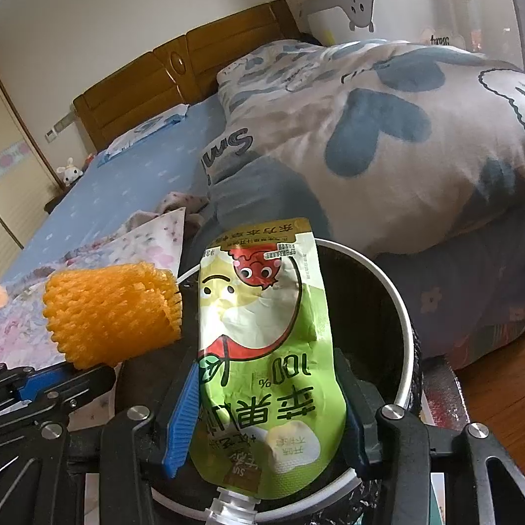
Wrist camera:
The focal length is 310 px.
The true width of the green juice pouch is 1.9in.
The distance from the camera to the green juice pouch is 3.7in.
